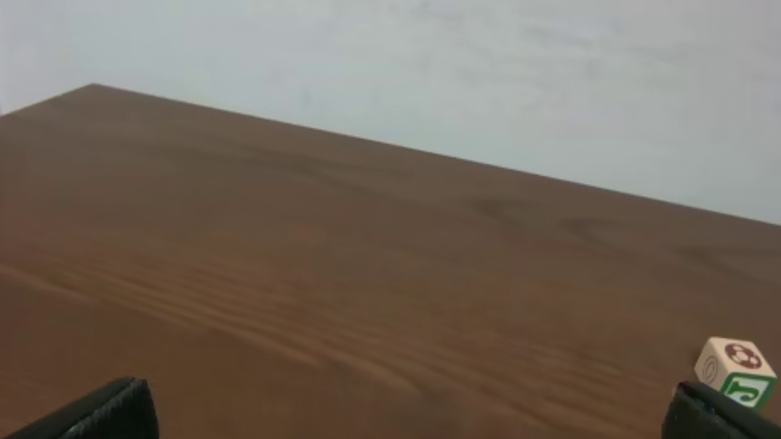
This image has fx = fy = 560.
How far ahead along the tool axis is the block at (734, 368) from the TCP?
Still 18 cm.
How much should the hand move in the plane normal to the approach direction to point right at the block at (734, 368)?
Move the gripper 20 cm right and 16 cm down.
